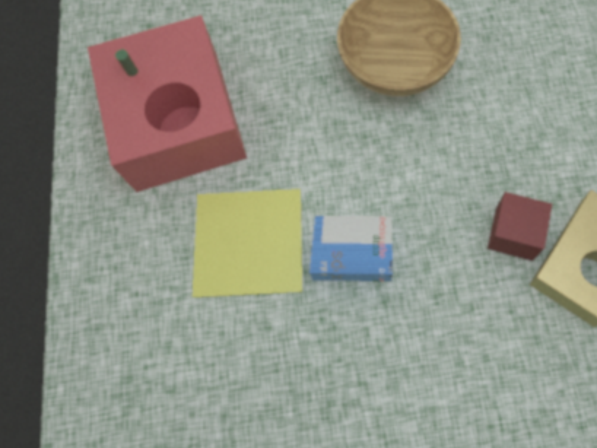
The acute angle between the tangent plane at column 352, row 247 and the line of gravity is 65 deg.
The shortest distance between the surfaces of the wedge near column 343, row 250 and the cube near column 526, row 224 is 7 cm.
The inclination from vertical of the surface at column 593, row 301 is 89 deg.
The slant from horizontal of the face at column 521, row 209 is 0 deg.
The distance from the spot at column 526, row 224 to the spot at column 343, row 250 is 13 cm.
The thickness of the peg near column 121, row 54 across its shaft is 1 cm.
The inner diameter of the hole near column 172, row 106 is 4 cm.
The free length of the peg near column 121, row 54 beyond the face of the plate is 2 cm.
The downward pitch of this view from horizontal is 71 deg.
